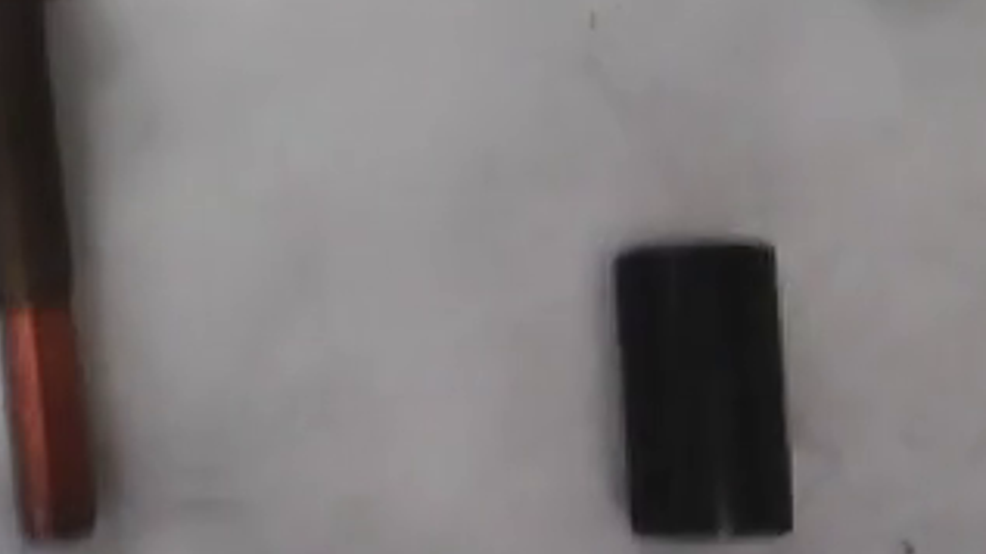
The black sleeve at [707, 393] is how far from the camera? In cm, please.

That's 16.9 cm.

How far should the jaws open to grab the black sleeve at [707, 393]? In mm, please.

About 17 mm across.

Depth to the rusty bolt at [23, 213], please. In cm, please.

Approximately 16.9 cm.

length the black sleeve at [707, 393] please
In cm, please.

Looks like 3.2 cm.

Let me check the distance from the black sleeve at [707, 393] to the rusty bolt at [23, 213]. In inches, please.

My estimate is 3.1 in.

